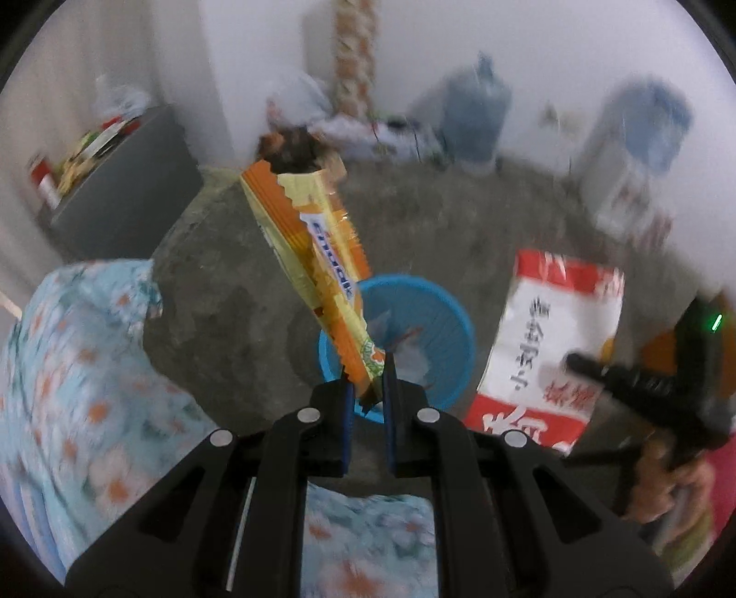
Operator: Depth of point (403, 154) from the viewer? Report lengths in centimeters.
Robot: 100.1
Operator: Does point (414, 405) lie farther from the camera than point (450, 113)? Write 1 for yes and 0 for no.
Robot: 0
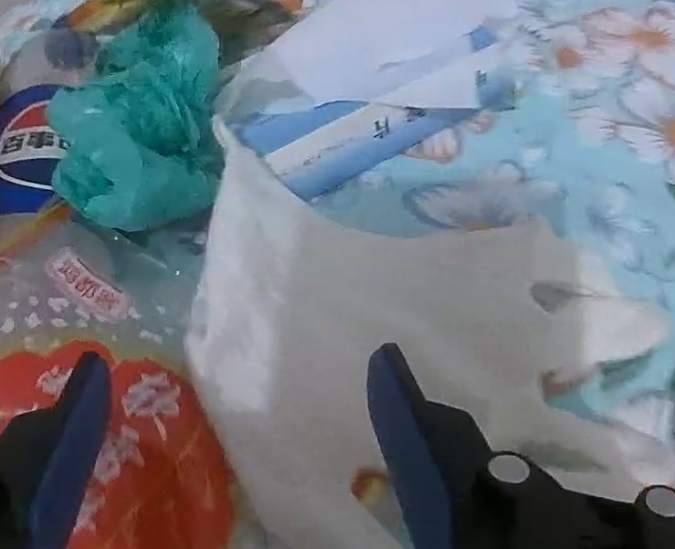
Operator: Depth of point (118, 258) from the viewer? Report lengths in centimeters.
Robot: 17.3
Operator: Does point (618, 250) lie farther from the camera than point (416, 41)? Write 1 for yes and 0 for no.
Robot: 0
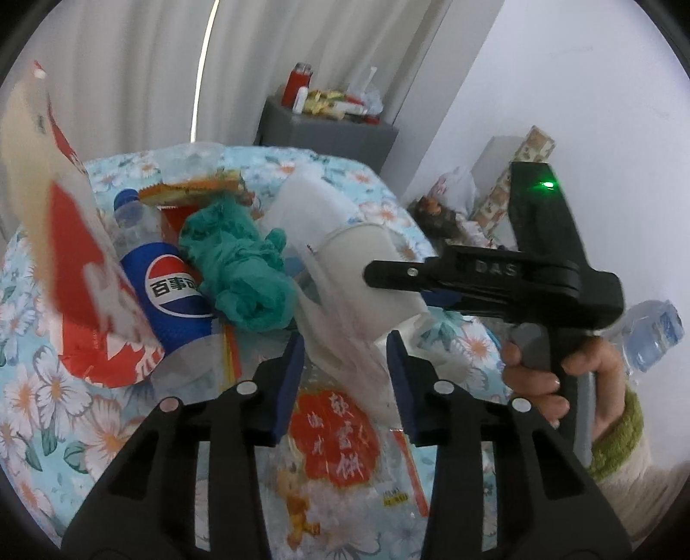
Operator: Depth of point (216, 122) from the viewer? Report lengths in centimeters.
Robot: 81.3
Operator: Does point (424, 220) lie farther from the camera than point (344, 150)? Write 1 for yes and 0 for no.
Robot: 1
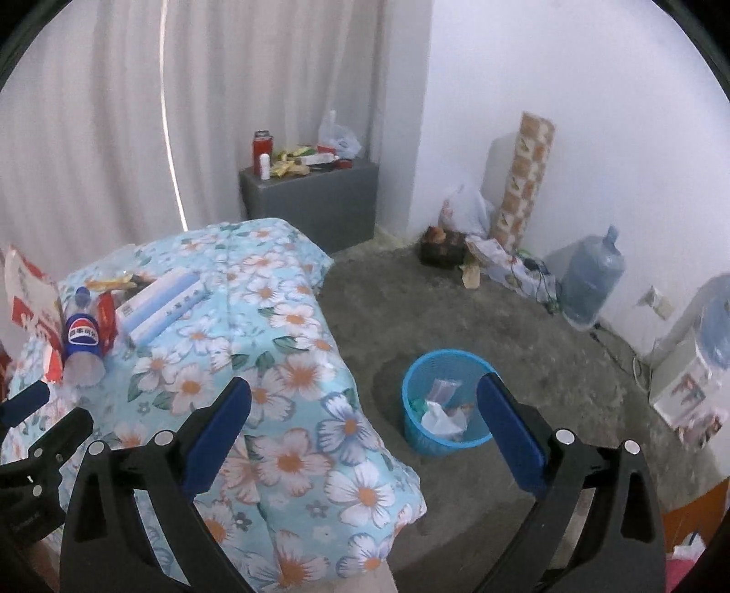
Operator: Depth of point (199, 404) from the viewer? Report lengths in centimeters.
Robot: 23.6
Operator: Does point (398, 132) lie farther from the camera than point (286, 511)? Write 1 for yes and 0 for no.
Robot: 1
